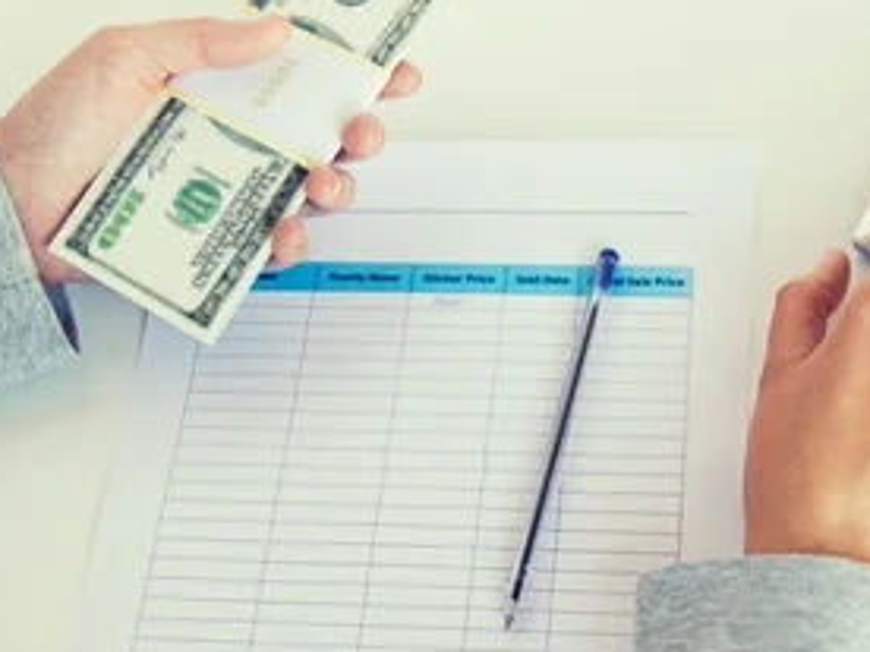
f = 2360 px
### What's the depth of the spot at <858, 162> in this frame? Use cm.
84.3

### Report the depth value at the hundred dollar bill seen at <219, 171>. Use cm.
81.3

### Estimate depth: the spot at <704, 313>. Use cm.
81.7

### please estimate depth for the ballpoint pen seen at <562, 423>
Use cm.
79.6

